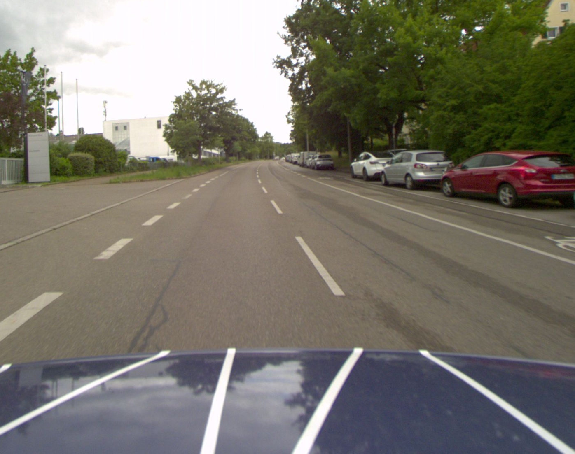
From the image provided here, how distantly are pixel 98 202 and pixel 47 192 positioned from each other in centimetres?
538

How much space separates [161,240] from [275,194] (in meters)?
8.45

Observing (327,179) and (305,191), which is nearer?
(305,191)

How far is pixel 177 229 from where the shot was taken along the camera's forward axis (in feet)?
28.9

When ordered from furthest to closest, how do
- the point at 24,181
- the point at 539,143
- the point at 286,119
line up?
the point at 286,119 > the point at 24,181 > the point at 539,143

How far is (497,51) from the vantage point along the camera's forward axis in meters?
18.4

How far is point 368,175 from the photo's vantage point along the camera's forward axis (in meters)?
20.6

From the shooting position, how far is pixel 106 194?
654 inches

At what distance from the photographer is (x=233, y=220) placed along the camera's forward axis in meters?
9.51

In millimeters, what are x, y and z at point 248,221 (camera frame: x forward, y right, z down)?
(9400, -1031, -148)

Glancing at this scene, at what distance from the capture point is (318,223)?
9.09 metres

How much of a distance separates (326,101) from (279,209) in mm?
17805

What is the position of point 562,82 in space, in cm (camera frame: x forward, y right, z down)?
(1324, 893, -485)

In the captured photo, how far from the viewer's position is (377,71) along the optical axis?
99.4 feet

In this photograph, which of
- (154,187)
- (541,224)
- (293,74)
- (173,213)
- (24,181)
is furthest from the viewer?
(293,74)

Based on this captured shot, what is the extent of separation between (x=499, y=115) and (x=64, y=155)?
28.7 meters

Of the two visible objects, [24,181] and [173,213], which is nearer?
[173,213]

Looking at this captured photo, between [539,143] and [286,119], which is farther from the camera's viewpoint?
[286,119]

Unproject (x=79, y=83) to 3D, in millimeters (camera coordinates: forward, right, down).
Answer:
(31049, -19575, -13183)

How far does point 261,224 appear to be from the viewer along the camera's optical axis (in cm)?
905

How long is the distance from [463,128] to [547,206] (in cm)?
768

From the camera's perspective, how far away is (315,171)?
1271 inches

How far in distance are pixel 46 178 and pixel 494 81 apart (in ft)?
79.3
